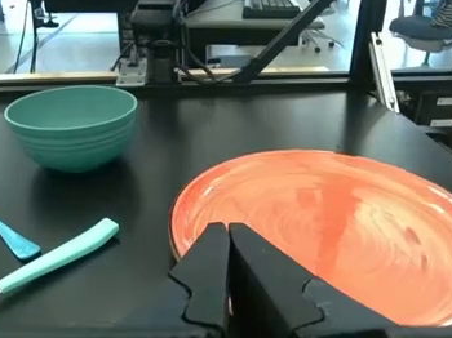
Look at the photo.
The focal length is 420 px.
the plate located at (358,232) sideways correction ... Right by 5in
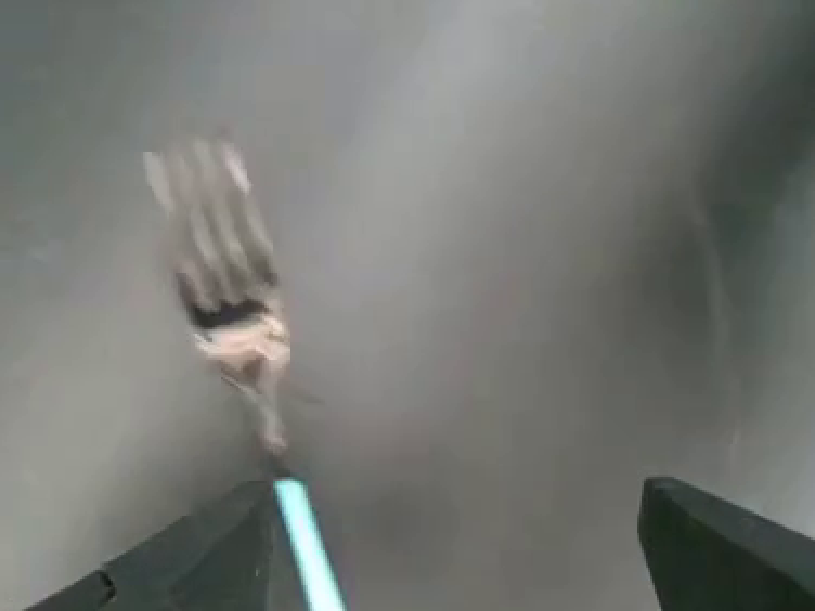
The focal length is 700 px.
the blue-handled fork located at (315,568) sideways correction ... Left by 1in
